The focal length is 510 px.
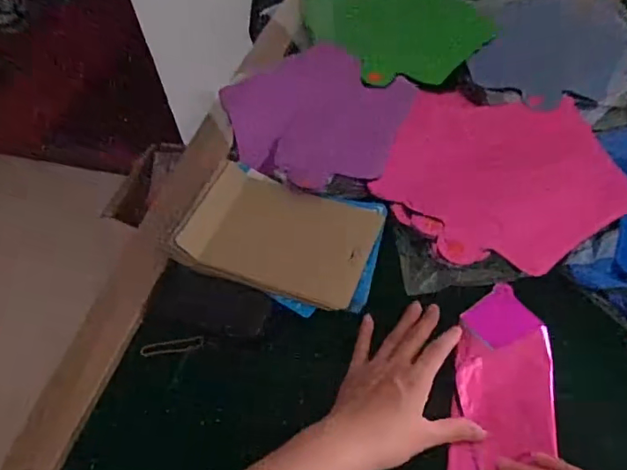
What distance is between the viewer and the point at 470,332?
1.490 ft

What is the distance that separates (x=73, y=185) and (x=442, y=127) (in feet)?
1.306

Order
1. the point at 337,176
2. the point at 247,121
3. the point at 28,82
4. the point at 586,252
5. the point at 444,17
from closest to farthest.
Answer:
the point at 28,82 → the point at 586,252 → the point at 337,176 → the point at 247,121 → the point at 444,17

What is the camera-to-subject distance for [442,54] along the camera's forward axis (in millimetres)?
679

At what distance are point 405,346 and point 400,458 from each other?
95 millimetres

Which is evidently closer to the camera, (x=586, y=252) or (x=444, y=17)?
(x=586, y=252)

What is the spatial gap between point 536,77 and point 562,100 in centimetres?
5.7

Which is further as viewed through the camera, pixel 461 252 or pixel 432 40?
pixel 432 40

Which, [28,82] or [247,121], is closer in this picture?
[28,82]

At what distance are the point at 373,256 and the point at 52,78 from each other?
0.308m

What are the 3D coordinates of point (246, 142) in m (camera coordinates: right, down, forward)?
(-0.079, -0.111, 0.620)

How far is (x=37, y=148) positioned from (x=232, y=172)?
8.01 inches

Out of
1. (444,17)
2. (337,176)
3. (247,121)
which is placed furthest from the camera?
(444,17)

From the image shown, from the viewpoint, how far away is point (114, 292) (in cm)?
48.0

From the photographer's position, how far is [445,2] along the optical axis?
0.730 meters

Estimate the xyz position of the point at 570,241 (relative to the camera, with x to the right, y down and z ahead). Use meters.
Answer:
(0.254, 0.007, 0.492)

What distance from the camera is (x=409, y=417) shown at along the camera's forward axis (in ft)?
1.269

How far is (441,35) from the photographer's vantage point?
2.286 feet

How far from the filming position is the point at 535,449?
0.397 meters

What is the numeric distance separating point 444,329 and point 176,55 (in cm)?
50.8

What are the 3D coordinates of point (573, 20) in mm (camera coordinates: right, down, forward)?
(370, -305, 707)

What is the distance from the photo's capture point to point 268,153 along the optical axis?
610 millimetres

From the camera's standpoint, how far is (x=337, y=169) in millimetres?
578
